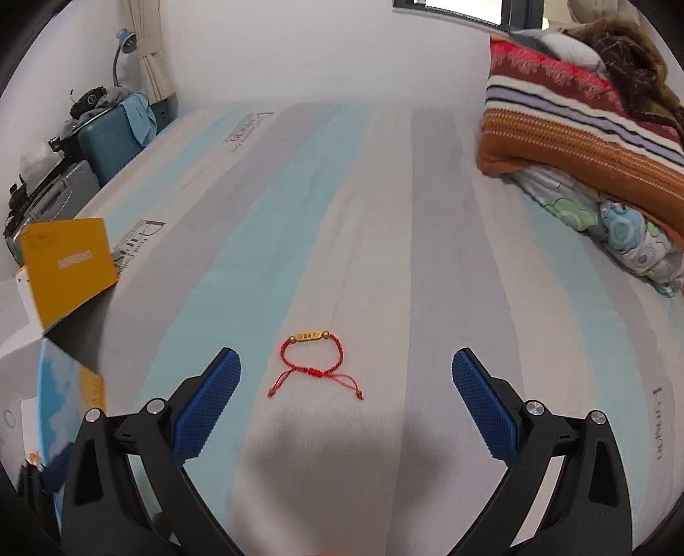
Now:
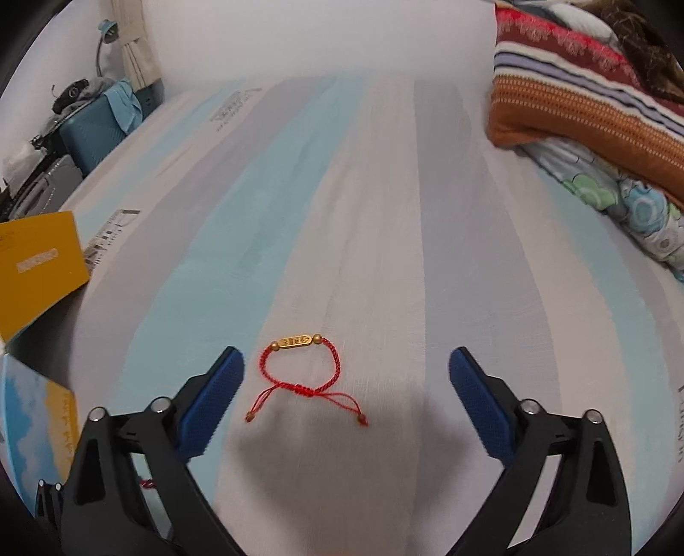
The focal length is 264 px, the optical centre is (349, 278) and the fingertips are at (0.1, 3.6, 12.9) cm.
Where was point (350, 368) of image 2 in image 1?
[351, 357]
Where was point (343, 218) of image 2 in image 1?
[348, 239]
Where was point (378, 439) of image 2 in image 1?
[372, 412]
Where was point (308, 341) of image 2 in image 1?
[318, 336]
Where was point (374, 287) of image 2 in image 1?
[371, 296]
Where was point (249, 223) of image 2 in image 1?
[267, 241]
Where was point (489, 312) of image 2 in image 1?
[464, 318]
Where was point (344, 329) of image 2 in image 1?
[347, 328]
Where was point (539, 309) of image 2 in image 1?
[508, 318]
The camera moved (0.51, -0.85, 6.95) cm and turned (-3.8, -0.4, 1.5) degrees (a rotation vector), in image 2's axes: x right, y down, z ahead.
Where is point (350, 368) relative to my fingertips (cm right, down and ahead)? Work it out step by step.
In image 1: (351, 357)
Lens distortion: small
Without the rotation = (351, 357) rotated by (3.8, 0.4, -1.5) degrees = (355, 338)
Parallax in y = 338 − 368 = -30 px
Pixels from centre = 338 − 278 = 60 px
Depth = (focal length × move down − pixels from centre × move ahead) / parallax = (264 × (-0.85) − 60 × 6.95) / (-30) = (-224.4 − 417) / (-30) = -641.4 / (-30) = 21.4 cm
Right of the camera ≈ 0.1 cm
Down from the camera ≈ 7.6 cm
From the fingertips = (right, down, depth) − fingertips = (0.1, 7.6, 21.4) − (0.1, 3.6, 12.9) = (0.0, 4.0, 8.5) cm
Is that point where the fingertips would close? no
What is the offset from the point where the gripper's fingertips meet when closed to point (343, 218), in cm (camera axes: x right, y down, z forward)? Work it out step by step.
In image 1: (348, 239)
Lens distortion: small
Without the rotation = (348, 239) rotated by (3.8, 0.4, -1.5) degrees = (349, 221)
Parallax in x = 349 − 343 = 6 px, too small to triangulate
Estimated depth ≈ 32.4 cm
Right of the camera ≈ -0.6 cm
Down from the camera ≈ -7.5 cm
From the fingertips = (right, down, depth) − fingertips = (-0.6, -7.5, 32.4) − (0.1, 3.6, 12.9) = (-0.7, -11.1, 19.5) cm
Is that point where the fingertips would close? no
